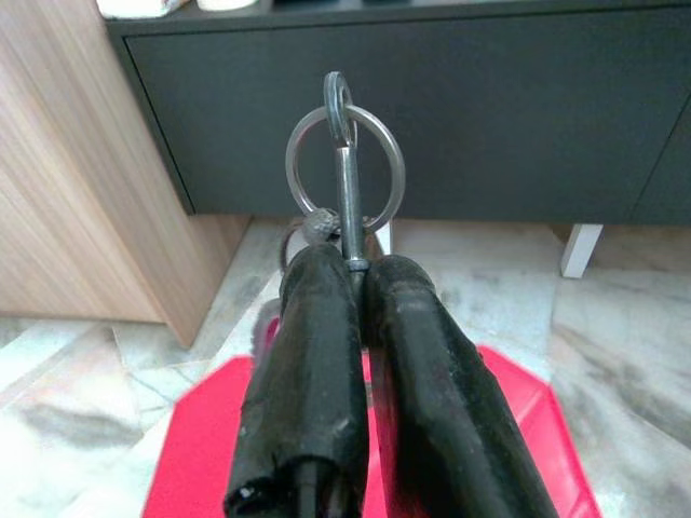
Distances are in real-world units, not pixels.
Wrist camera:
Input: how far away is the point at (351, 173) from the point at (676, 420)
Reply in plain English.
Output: The point at (676, 420) and the point at (351, 173) are 84.7 cm apart.
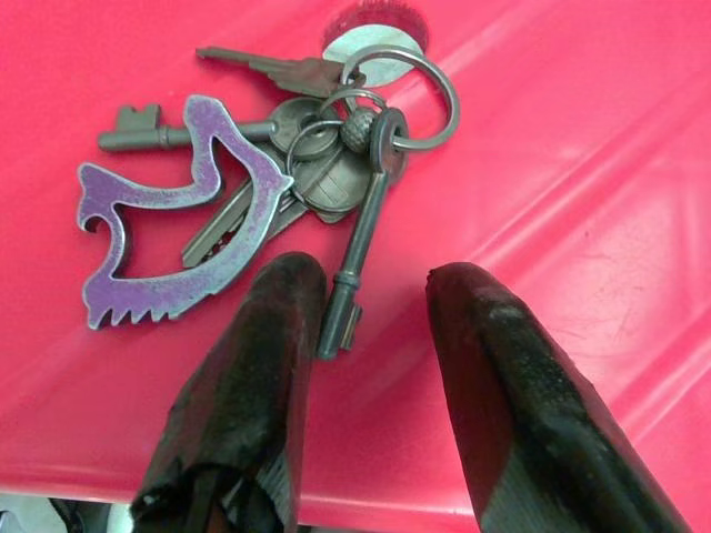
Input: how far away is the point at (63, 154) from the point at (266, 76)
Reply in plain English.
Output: The point at (266, 76) and the point at (63, 154) are 6.0 cm apart.
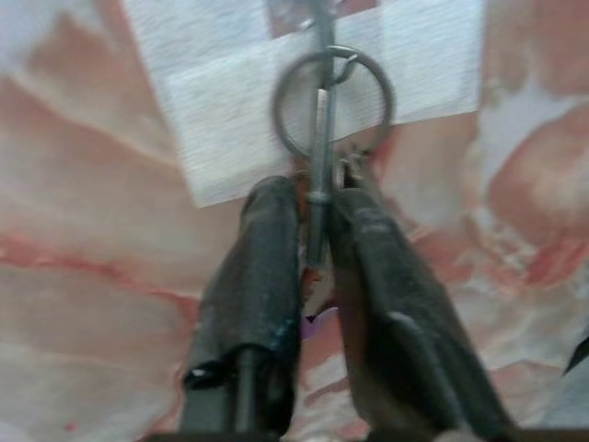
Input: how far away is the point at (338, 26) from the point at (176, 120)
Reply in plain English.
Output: The point at (176, 120) and the point at (338, 26) are 5.0 cm apart.
